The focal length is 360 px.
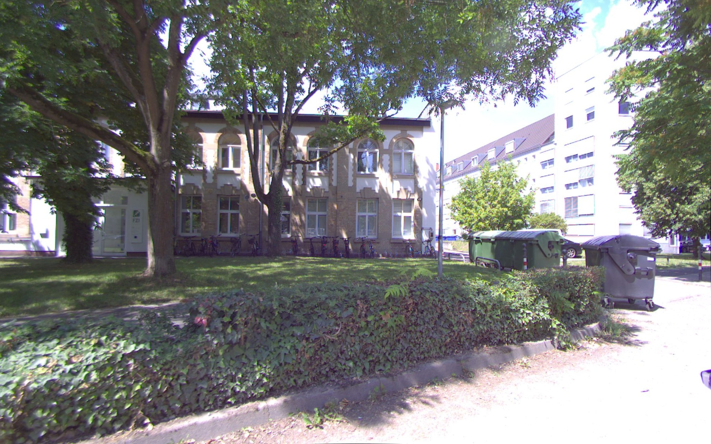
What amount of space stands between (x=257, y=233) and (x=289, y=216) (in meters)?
1.98

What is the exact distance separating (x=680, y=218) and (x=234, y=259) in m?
25.8

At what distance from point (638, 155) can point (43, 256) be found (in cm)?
2204

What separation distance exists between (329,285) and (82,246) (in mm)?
10534

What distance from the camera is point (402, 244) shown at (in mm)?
21274

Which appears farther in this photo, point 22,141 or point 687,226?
point 687,226

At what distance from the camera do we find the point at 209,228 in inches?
804

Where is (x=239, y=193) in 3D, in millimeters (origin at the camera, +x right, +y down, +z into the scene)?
(-6738, -1684, 20583)

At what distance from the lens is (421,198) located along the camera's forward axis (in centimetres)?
2129

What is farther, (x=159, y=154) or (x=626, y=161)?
(x=626, y=161)

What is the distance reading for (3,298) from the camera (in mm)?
5890

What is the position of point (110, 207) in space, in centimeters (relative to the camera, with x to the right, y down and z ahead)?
(-1363, -94, 2003)

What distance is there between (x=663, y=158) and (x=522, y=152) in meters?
41.9

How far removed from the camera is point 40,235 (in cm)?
1787

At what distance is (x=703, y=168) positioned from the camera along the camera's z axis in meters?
10.1

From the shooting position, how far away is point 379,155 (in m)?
21.2

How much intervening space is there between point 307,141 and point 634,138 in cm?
1273

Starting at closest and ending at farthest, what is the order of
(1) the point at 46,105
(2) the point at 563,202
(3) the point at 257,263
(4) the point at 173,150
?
(1) the point at 46,105
(3) the point at 257,263
(4) the point at 173,150
(2) the point at 563,202

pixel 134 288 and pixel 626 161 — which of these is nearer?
pixel 134 288

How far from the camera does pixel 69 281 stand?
7360 millimetres

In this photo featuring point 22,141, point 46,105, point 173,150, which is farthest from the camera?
point 173,150

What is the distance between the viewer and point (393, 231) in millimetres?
21572

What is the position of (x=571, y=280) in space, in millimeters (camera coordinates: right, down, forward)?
(3103, 783, 5304)
